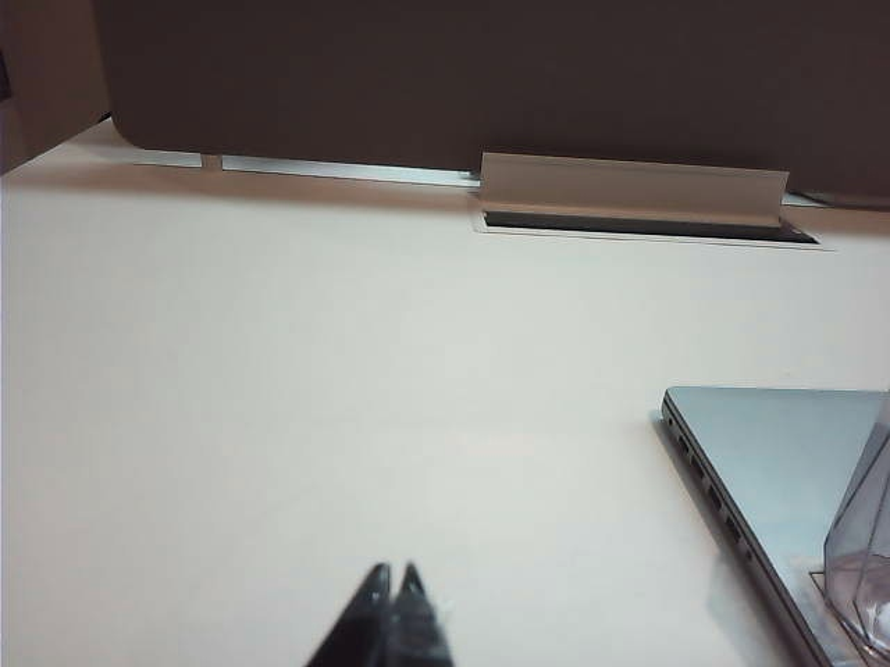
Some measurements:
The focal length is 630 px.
**Please say whether the laptop located at (x=779, y=474) lies to the right of the robot's hand. True or false?**
true

**How far must the jaws travel forward to reach the level of the laptop located at (x=779, y=474)?**
7.4 inches

